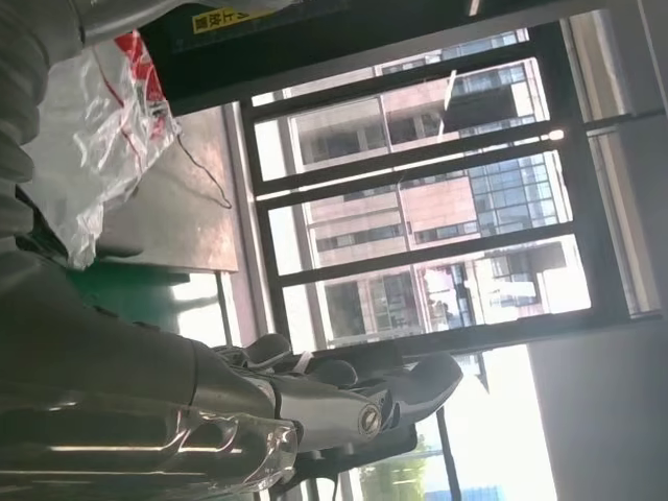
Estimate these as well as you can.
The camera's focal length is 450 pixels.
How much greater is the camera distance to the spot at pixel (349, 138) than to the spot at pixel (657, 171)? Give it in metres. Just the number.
0.60
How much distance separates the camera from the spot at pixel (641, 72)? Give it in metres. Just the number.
2.72
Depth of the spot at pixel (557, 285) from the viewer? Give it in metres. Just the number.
2.81
